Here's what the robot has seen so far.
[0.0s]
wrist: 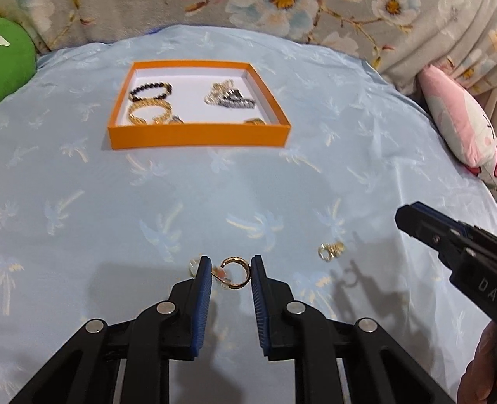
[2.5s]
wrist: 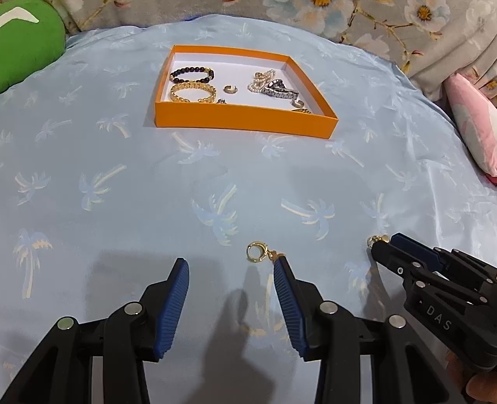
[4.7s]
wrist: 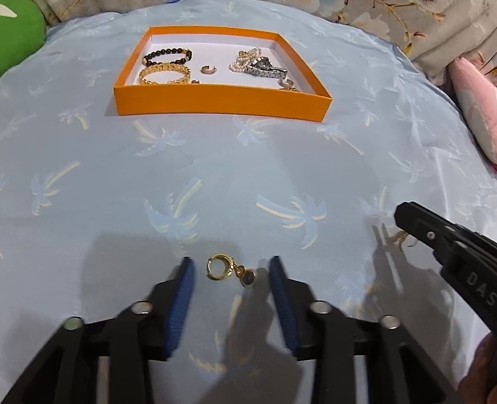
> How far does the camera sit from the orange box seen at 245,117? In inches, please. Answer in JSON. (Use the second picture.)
{"estimate_in": 9.5}
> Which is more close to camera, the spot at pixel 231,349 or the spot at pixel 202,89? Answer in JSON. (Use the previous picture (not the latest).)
{"estimate": "spot at pixel 231,349"}
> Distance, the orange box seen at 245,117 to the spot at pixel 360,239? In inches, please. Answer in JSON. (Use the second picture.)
{"estimate_in": 6.6}
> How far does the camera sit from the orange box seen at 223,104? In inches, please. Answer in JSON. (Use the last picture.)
{"estimate_in": 8.0}
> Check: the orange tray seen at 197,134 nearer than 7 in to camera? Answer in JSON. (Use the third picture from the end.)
{"estimate": false}
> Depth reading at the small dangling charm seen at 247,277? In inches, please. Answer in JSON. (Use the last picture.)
{"estimate_in": 5.1}
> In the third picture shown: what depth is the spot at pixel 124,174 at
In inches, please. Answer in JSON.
{"estimate_in": 6.1}
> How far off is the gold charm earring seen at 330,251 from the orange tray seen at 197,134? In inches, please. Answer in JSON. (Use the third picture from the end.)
{"estimate_in": 7.1}
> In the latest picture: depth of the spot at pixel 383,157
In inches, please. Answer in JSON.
{"estimate_in": 9.0}
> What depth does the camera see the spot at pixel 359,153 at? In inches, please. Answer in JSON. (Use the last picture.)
{"estimate_in": 8.7}
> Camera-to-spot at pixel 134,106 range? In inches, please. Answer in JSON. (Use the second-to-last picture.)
{"estimate_in": 9.9}
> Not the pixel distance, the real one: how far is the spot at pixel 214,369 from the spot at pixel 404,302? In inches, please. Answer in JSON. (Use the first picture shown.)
{"estimate_in": 7.3}
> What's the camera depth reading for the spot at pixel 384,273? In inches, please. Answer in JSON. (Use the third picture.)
{"estimate_in": 5.8}
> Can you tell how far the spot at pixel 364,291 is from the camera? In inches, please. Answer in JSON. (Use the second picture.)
{"estimate_in": 6.5}
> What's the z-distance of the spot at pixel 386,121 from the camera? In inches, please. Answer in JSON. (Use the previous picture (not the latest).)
{"estimate_in": 14.4}
